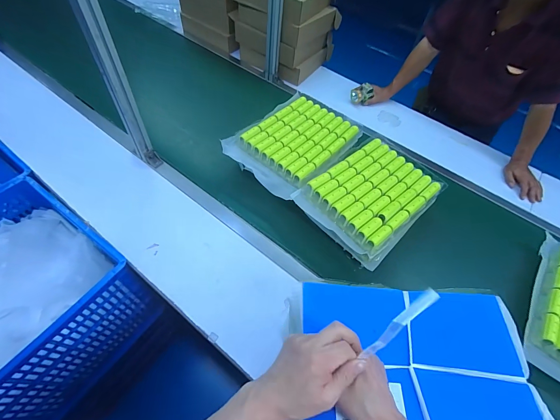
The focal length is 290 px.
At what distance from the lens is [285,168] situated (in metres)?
0.845

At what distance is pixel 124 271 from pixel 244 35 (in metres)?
1.110

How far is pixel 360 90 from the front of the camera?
122.6cm

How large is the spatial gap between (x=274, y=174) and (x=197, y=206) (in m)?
0.252

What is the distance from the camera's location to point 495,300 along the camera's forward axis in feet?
1.629

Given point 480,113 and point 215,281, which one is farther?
point 480,113

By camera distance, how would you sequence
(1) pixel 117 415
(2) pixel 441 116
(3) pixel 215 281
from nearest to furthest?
(3) pixel 215 281, (1) pixel 117 415, (2) pixel 441 116

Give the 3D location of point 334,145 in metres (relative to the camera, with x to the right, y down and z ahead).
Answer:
(0.177, -0.207, 0.921)

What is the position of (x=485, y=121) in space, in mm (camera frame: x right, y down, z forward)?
(855, -370, 1190)

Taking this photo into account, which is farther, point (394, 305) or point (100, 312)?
point (100, 312)

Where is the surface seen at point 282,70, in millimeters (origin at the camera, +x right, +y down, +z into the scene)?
(10, -609, 1246)

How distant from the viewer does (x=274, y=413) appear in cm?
31.9

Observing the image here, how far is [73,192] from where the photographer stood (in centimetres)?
85.9

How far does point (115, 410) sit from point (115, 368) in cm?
18.0

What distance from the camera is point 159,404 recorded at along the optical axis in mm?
1201

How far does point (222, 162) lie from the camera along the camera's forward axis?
1.016 metres

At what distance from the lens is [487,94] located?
3.582ft

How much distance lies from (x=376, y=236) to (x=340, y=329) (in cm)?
41.0

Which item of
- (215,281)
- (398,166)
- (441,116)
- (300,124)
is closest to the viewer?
(215,281)

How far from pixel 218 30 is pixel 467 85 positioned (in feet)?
3.684

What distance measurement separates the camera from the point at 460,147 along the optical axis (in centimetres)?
115.7

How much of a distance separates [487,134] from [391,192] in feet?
2.571

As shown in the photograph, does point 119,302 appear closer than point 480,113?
Yes
